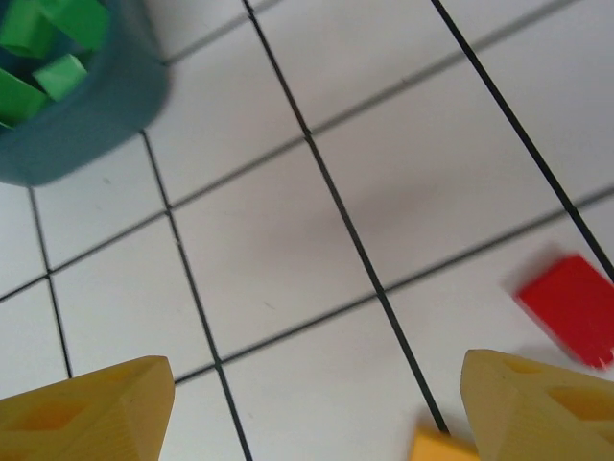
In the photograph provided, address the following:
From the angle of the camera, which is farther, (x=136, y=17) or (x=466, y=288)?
(x=136, y=17)

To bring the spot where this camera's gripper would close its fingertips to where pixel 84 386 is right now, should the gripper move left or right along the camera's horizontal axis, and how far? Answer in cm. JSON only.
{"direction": "left", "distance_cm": 4.6}

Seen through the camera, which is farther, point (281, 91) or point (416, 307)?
point (281, 91)

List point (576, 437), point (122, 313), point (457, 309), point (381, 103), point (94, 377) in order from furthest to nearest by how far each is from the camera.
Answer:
point (122, 313)
point (381, 103)
point (457, 309)
point (94, 377)
point (576, 437)

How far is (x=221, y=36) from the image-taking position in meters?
0.253

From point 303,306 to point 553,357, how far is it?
121 millimetres

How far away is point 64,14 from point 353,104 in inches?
7.79

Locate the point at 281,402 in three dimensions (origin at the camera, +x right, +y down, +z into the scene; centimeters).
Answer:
(-1.3, 8.9, 20.0)

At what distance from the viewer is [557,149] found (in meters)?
0.187

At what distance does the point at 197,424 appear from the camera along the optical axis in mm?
210

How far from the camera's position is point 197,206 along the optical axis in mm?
235

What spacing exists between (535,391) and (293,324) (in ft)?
0.486

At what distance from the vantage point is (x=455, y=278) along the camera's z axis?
18.9cm

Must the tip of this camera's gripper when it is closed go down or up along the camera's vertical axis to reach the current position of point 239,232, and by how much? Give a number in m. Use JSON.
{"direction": "up", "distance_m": 0.035}

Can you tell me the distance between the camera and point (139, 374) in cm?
7.9

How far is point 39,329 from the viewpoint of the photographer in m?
0.250

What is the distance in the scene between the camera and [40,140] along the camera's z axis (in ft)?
0.684

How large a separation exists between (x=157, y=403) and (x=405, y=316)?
0.135m

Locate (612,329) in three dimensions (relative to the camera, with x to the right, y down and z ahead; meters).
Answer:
(0.132, 0.041, 0.161)

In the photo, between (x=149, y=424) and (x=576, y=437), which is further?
(x=149, y=424)

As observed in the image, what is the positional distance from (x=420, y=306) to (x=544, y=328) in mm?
55

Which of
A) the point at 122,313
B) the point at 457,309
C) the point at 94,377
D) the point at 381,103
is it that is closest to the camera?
the point at 94,377

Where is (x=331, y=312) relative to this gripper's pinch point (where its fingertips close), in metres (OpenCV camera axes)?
(0.011, 0.007, 0.109)

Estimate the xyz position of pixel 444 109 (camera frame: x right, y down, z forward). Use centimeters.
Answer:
(7.5, -6.8, 20.5)

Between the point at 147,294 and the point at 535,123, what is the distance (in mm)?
239

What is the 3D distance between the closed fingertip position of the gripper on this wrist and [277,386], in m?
0.120

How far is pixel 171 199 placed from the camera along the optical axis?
24.1 centimetres
